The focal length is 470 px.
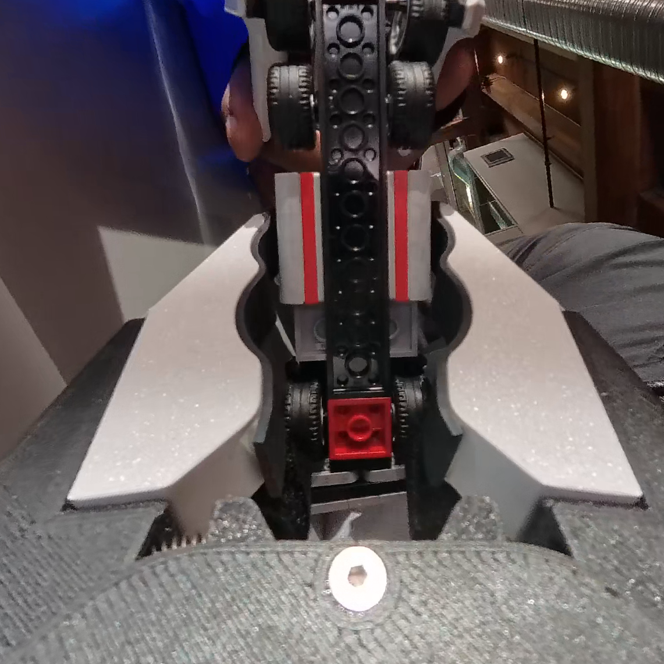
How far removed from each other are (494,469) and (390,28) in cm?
10.2

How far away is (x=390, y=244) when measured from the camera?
11.0cm

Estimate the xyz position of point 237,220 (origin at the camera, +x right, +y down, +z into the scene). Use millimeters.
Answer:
(-60, -73, 297)

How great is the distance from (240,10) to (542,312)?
0.318 ft

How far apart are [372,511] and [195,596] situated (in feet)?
0.921

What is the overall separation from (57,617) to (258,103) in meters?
0.147

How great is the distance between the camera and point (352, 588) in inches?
2.31

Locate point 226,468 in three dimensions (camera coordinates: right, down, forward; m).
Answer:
(-0.015, 0.019, 0.072)

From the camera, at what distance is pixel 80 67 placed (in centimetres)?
16.8

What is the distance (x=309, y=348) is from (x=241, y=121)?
0.377ft

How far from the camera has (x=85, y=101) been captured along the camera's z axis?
0.542 feet

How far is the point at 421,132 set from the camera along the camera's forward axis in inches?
4.02

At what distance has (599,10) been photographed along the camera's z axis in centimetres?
253.4

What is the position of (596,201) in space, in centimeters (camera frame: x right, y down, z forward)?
(260.1, -129.2, 431.7)

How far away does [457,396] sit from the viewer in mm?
77

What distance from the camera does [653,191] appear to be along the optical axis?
411.9cm

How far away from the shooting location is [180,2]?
0.941 ft

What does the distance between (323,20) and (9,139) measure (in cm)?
9.4
